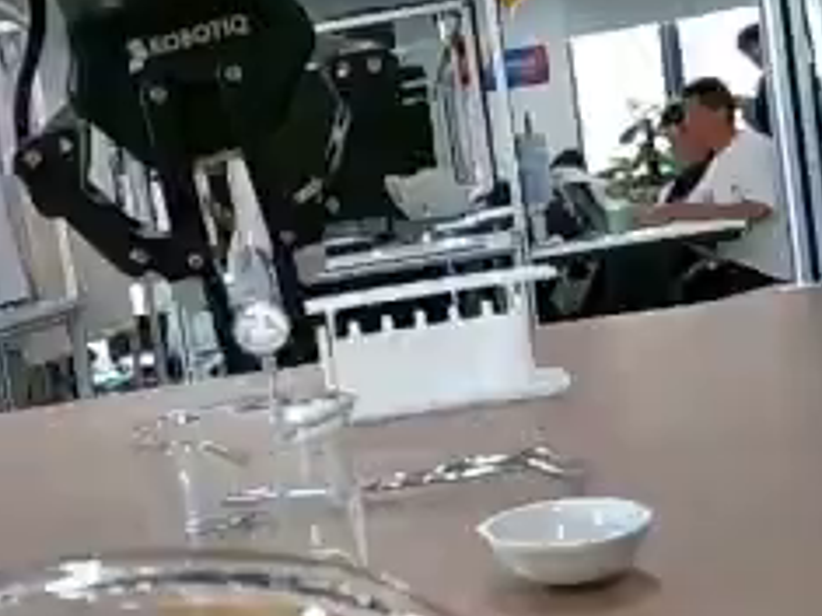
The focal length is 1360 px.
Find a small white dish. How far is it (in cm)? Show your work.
Pixel: (575, 540)
Endpoints: (484, 542), (641, 542)
Size in pixels = 641 − 484 = 157 px
Actual size ≈ 6.0 cm
Depth = focal length × actual size / size in pixels = 1360 × 6.0 / 157 = 52.0 cm
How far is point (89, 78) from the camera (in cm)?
38.4
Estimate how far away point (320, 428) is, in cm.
43.9
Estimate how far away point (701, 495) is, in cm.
65.6
